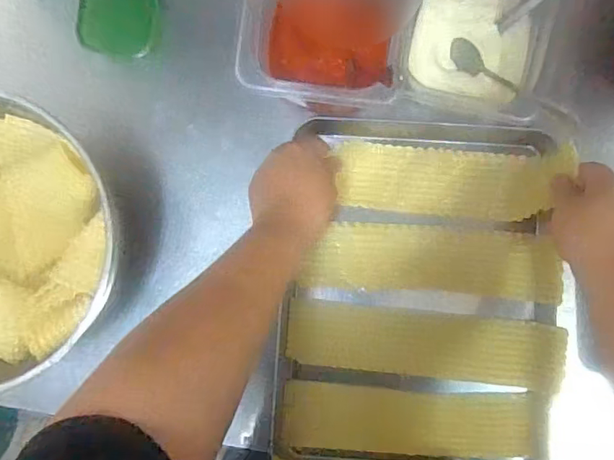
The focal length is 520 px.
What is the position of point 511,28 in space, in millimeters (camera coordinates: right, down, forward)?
(224, -221, 560)

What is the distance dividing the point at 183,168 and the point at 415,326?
1.093 ft

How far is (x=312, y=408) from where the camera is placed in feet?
1.89

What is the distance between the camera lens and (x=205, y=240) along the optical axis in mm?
630

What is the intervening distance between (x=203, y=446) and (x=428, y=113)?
0.42 meters

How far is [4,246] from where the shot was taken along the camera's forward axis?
59.6cm

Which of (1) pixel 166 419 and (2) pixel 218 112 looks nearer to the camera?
(1) pixel 166 419

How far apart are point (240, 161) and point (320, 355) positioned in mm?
248

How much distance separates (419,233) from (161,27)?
1.299 feet

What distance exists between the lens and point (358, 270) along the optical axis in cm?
60.4

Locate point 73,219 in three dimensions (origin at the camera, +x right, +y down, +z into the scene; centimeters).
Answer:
(-25.6, -1.2, 58.6)

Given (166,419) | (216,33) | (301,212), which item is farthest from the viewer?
(216,33)

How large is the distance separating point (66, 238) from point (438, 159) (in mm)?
428

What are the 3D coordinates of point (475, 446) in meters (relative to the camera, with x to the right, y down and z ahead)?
(0.187, 0.240, 0.569)

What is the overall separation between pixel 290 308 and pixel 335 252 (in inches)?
3.23

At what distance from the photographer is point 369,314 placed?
60.3 cm

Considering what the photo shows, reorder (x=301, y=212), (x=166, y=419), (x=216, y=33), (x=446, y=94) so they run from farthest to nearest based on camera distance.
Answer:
(x=216, y=33)
(x=446, y=94)
(x=301, y=212)
(x=166, y=419)

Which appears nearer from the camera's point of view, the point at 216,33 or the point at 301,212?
the point at 301,212

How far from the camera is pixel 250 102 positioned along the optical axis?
63.0cm

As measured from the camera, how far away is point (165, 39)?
2.089ft

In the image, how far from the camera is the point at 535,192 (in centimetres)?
57.4

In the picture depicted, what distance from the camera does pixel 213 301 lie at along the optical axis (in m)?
0.38

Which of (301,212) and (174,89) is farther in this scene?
(174,89)
